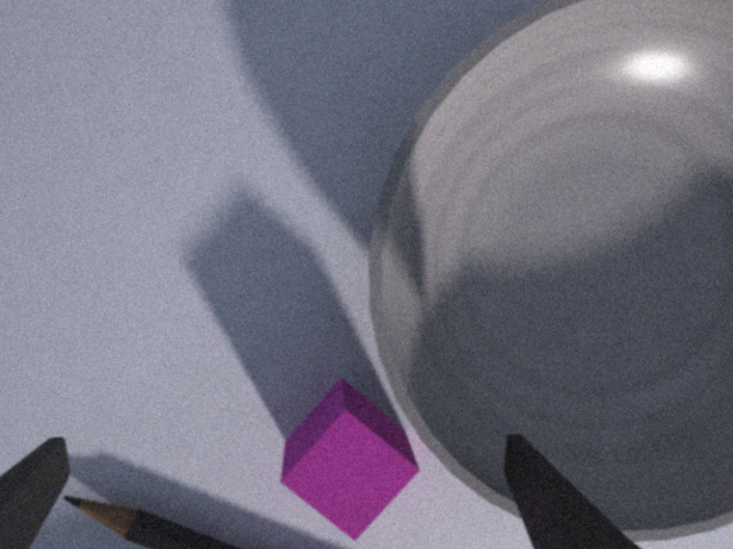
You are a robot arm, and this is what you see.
> Need depth of the block at pixel column 348, row 460 from the camera. Roughly is fine. Spell it out.
six inches
> Checking: how far is the bowl at pixel column 601, row 252 from my camera right now? Roughly is fine. Spell it out.
seven inches
> What's the distance to pixel column 199, row 437 from the camera position? Roughly is fine. Spell it out.
seven inches
> In this picture, how far from the camera is pixel column 730, row 231? Roughly is fine. Spell it out.
seven inches
> Checking: how far is pixel column 182, row 528 from my camera right now? Roughly is fine. Spell it out.
seven inches
